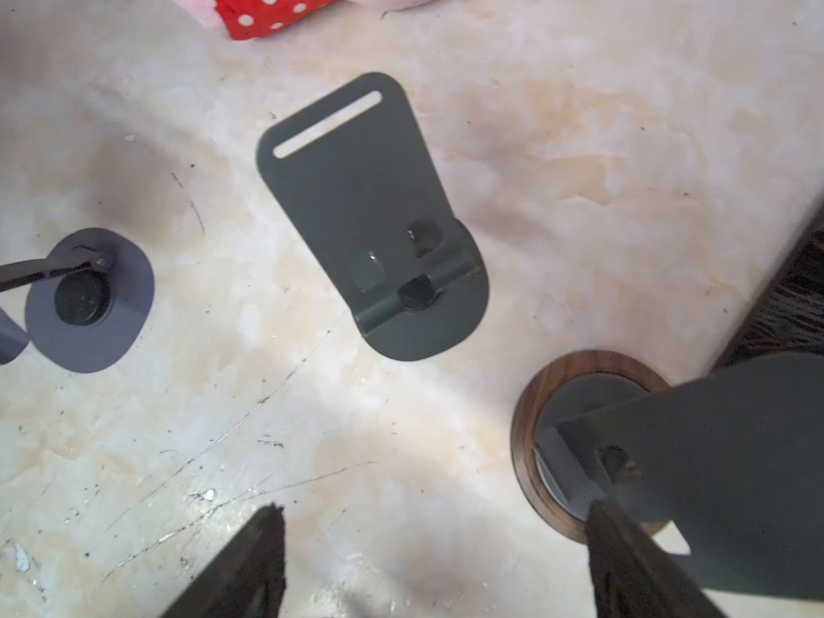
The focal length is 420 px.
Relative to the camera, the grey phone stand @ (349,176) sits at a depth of 15.5 centimeters.
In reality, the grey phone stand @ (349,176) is 5.7 centimeters wide.
